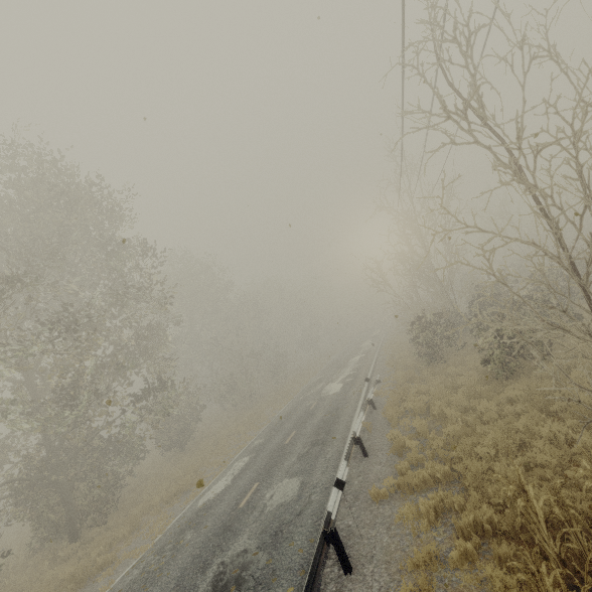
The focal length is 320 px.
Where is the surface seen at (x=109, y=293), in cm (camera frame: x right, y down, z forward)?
(-883, -11, 1537)

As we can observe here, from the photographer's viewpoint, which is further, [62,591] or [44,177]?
[44,177]

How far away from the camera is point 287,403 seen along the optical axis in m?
27.2

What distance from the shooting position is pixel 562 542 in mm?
5124

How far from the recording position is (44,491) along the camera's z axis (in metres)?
15.1

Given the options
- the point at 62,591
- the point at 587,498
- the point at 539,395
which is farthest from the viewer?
the point at 62,591

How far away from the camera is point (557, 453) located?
23.5 ft

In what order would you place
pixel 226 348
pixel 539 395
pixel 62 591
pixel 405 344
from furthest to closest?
pixel 226 348 > pixel 405 344 > pixel 62 591 > pixel 539 395

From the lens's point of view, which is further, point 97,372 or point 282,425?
point 282,425

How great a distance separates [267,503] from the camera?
1083 centimetres

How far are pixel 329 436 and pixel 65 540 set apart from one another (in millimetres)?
13423

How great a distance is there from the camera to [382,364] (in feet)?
87.5

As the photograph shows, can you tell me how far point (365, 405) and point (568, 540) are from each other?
1041 cm

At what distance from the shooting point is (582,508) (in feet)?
19.0

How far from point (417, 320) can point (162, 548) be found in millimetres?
16888

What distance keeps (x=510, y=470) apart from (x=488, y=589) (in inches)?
112

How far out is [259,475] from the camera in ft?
44.4

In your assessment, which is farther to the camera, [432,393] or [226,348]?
[226,348]

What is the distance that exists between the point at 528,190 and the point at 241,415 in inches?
1156

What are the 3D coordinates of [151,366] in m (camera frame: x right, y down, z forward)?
(-8.59, 4.24, 19.46)

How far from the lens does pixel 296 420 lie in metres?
19.8

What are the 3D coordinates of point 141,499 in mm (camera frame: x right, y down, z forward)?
(-8617, 11397, 18472)

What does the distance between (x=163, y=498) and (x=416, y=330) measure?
53.6ft
